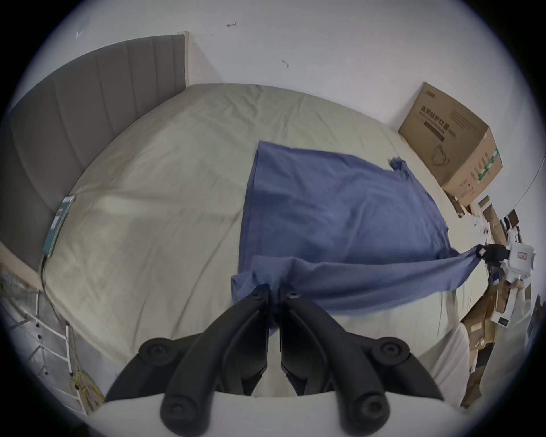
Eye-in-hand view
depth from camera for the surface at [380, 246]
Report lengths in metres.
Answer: 0.256 metres
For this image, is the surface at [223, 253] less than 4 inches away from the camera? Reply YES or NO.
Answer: NO
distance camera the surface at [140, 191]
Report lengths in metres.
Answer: 0.234 metres
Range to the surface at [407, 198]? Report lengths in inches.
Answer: 14.4 inches
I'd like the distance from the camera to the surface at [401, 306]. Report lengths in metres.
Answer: 0.194 metres
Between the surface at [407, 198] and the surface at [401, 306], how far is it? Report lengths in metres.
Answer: 0.320 metres
